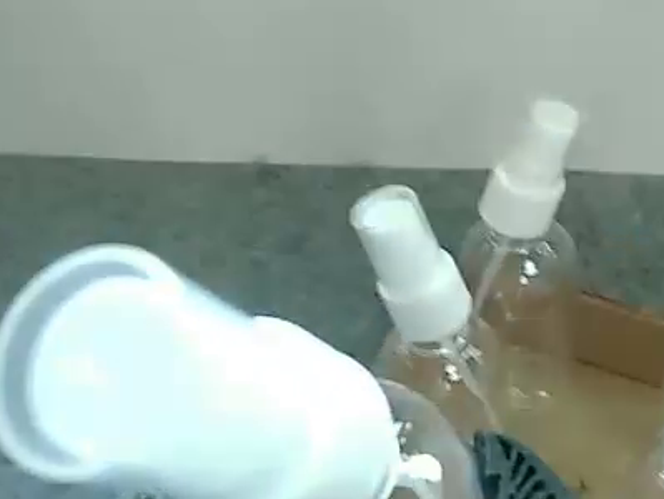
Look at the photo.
The photo places the spot at pixel column 318, row 39 at a depth of 38.8 cm.
The photo places the spot at pixel column 639, row 419 at a depth of 28.7 cm.
The photo places the spot at pixel column 335, row 180 at a depth of 43.2 cm.
The photo places the spot at pixel column 483, row 103 at a depth of 38.4 cm.
The photo places the spot at pixel column 170, row 168 at a depth of 47.4 cm.
The photo places the spot at pixel column 205, row 240 at a depth of 42.1 cm.
